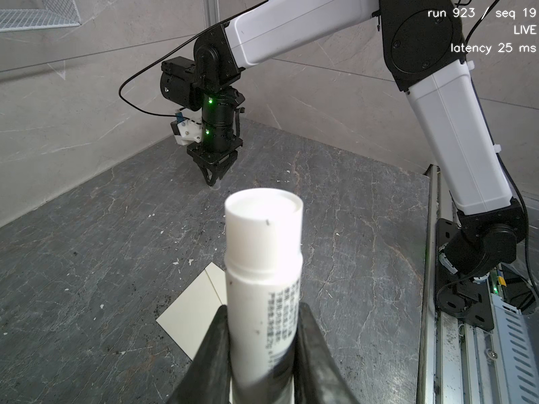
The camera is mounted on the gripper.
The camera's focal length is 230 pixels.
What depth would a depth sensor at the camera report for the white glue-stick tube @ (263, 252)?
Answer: about 6.0 centimetres
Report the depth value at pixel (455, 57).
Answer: about 22.4 centimetres
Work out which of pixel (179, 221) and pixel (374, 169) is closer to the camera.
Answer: pixel (179, 221)
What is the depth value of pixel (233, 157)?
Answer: about 46.3 centimetres
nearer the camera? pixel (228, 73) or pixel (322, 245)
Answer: pixel (228, 73)
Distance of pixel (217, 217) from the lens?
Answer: about 46.1 centimetres
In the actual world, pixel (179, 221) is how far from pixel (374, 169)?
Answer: about 49.6 centimetres
